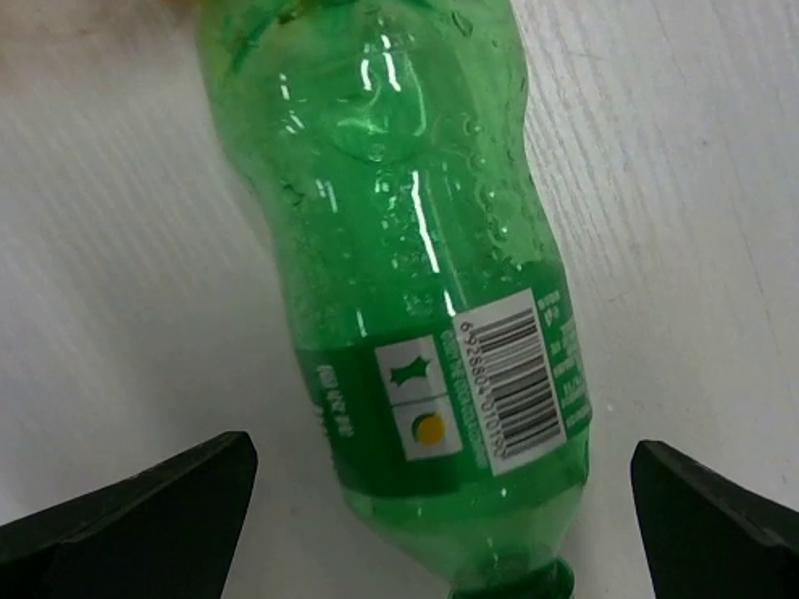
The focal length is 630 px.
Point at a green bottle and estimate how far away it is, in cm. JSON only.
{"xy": [417, 263], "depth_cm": 11.0}
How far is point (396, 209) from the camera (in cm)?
11.0
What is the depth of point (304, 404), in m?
0.173
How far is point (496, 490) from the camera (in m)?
0.119
